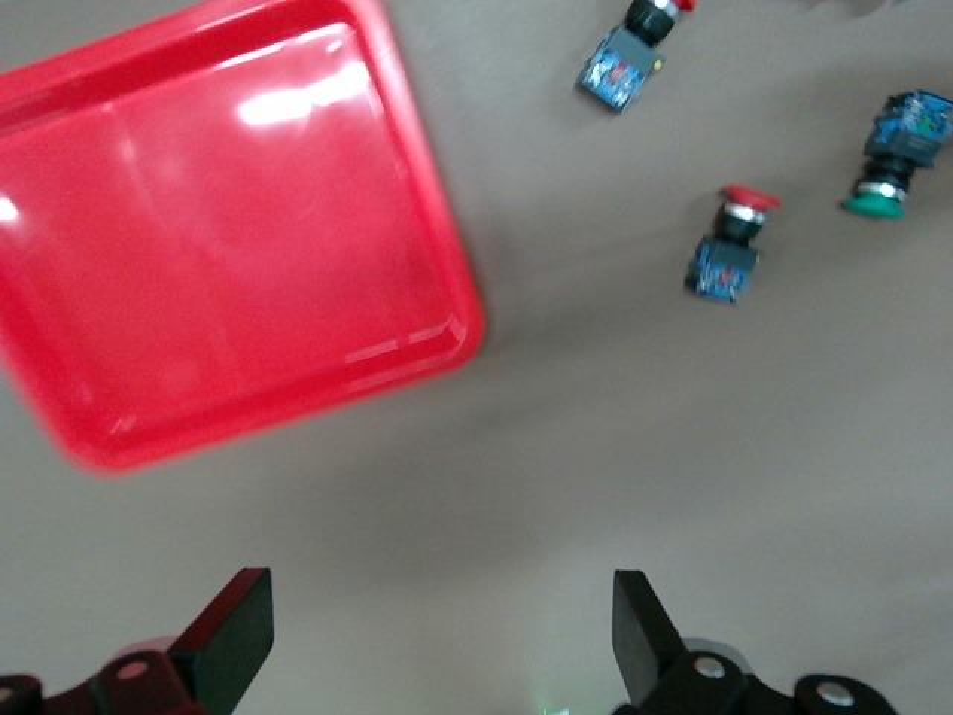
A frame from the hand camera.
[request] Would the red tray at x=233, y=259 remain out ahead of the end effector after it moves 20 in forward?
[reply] no
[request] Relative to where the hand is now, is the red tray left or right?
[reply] left
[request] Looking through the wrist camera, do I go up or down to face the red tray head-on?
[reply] up
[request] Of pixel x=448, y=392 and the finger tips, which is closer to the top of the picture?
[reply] pixel x=448, y=392
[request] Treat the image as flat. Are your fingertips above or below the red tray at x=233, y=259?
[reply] below
